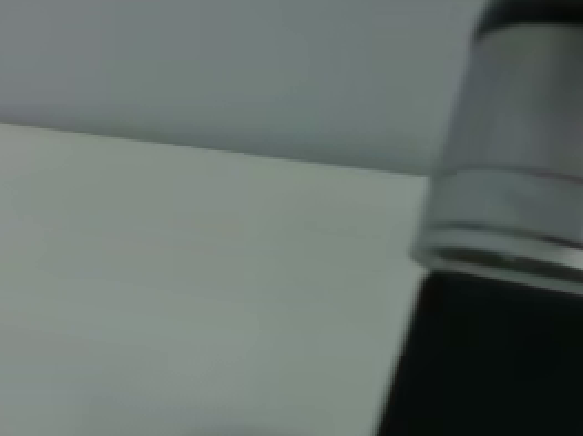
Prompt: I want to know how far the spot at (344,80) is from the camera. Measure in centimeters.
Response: 75.1

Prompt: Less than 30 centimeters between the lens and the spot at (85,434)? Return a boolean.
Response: false

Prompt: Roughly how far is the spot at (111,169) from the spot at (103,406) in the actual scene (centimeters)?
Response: 24.7

